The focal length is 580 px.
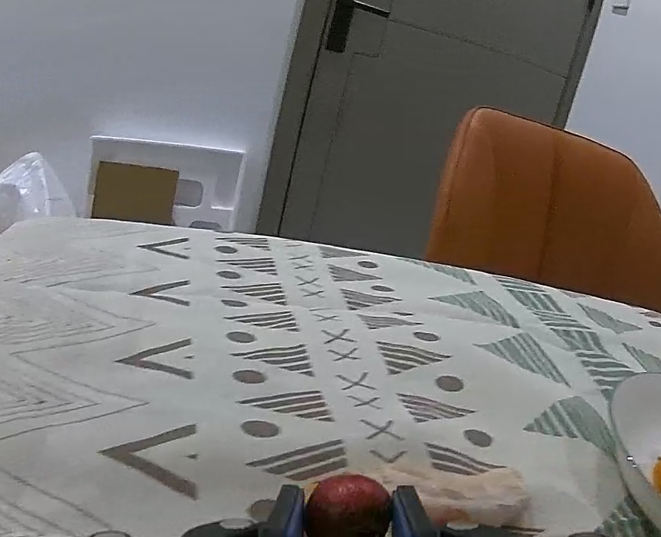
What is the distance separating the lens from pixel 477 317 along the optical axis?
1.498 feet

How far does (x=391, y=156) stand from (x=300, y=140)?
27.8 cm

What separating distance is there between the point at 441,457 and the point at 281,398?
0.296ft

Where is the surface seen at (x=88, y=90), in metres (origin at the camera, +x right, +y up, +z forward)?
(-0.697, 0.537, 1.530)

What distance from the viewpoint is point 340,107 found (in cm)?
166.4

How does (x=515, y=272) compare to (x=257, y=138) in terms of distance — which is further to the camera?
(x=257, y=138)

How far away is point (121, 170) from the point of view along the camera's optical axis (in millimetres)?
1588

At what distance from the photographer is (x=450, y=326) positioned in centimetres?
42.6

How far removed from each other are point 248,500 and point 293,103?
1526 mm

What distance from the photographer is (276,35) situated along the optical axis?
1.56 m

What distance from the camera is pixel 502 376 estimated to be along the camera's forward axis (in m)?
0.37

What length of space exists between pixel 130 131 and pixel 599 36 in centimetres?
146.0

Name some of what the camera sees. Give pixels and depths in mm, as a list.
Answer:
- orange chair [553,209]: 860 mm
- patterned tablecloth [62,373]: 283 mm
- dark red round fruit [348,517]: 127 mm
- pinkish wrapped packet [475,493]: 244 mm

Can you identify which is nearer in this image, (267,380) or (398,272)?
(267,380)

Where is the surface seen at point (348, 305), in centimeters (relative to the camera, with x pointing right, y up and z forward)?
(1.3, -2.8, 43.4)

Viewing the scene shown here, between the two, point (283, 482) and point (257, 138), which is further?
point (257, 138)

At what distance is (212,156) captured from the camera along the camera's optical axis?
164.6cm

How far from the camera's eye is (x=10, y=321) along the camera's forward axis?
31.5 centimetres
